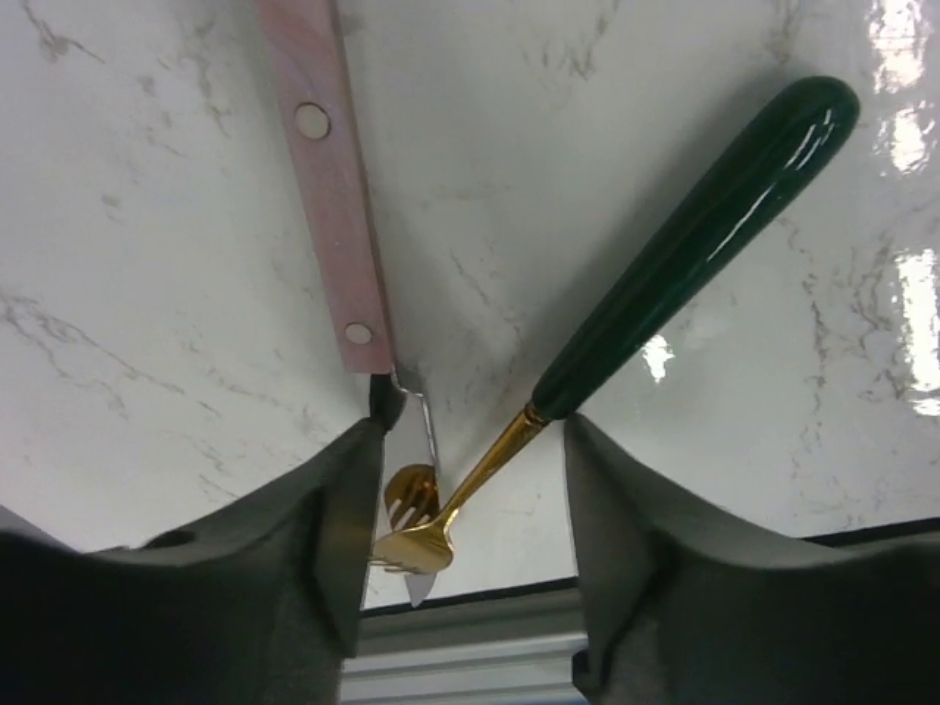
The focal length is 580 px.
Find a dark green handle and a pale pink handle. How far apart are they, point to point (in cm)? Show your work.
Dark green handle: pixel (798, 132), depth ≈ 8.9 cm
Pale pink handle: pixel (301, 28), depth ≈ 9.2 cm
Gap in the image plane ≈ 8.0 cm
Depth gap = 9.2 - 8.9 = 0.3 cm
Distance = √(gap in the image plane² + depth gap²) = √(8.0² + 0.3²) = 8.0 cm
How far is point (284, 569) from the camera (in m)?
0.072
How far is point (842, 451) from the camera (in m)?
0.147
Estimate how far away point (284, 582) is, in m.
0.072
